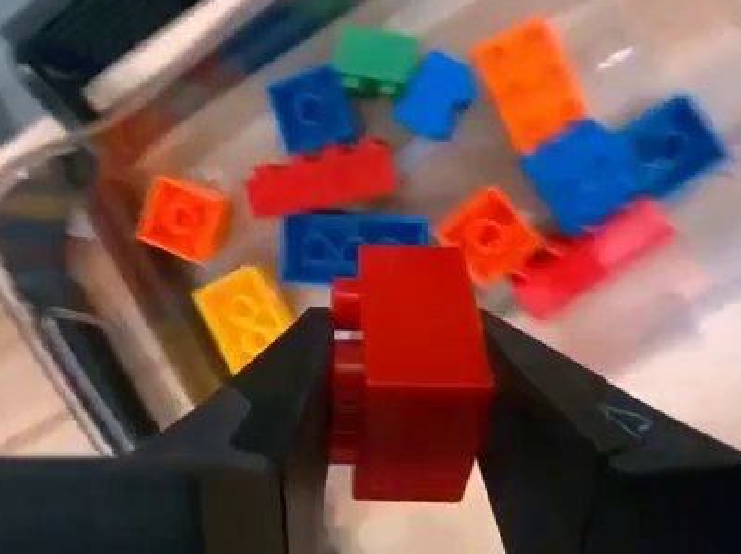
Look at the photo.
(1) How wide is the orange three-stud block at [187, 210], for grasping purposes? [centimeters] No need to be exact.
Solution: ~4 cm.
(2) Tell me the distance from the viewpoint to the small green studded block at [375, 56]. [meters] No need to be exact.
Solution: ~0.25 m.
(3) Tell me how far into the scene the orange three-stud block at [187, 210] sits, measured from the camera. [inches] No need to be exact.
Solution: ~11 in.
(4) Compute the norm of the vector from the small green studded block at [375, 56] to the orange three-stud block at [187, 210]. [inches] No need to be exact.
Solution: ~4 in.
